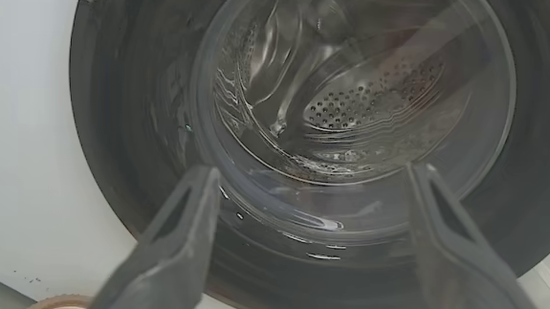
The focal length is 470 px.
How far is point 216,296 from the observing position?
20.57 inches

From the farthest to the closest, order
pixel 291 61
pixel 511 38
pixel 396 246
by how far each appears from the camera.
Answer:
pixel 291 61
pixel 396 246
pixel 511 38

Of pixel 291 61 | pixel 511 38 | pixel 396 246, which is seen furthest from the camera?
pixel 291 61

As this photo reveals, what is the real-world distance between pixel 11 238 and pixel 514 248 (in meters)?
0.553

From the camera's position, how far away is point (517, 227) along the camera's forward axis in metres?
0.453

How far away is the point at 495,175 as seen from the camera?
1.471 feet

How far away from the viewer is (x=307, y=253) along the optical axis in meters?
0.511

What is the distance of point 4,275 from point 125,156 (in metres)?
0.270

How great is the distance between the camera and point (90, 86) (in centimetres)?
42.5

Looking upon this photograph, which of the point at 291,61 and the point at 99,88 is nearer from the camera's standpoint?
the point at 99,88

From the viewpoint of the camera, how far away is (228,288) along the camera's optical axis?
0.516 meters

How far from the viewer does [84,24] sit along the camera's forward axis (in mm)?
401

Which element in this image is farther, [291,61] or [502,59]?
[291,61]

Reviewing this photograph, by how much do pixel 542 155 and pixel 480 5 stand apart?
0.153 m

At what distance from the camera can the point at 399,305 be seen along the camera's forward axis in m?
0.507

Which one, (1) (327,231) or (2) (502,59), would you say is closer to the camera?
(2) (502,59)

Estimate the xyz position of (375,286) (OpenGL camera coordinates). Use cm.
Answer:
(10.9, -14.4, -50.6)

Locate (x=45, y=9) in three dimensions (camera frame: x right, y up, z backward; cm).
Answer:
(-20.0, 12.7, -42.9)

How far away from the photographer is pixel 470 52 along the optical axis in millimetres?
425

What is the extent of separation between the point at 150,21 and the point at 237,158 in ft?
0.604

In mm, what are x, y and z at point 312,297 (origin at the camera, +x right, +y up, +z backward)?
(41, -157, -515)

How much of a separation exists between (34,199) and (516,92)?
50.5cm

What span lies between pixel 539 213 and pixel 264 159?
0.982 ft
